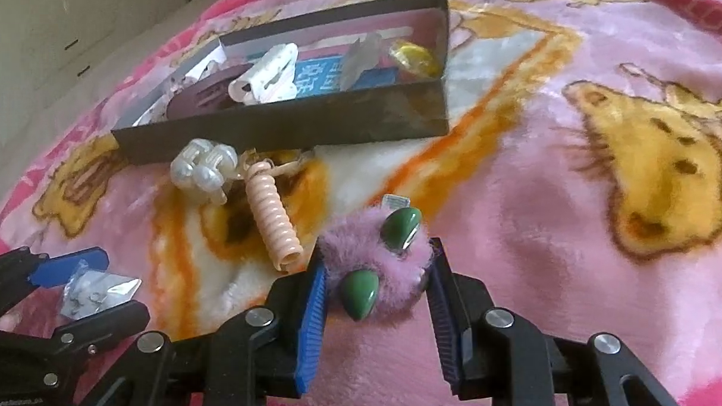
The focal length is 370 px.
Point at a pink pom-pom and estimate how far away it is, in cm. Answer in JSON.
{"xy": [350, 243], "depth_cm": 10.0}
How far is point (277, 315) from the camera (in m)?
0.08
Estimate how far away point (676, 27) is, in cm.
27.8
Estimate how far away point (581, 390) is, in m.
0.05
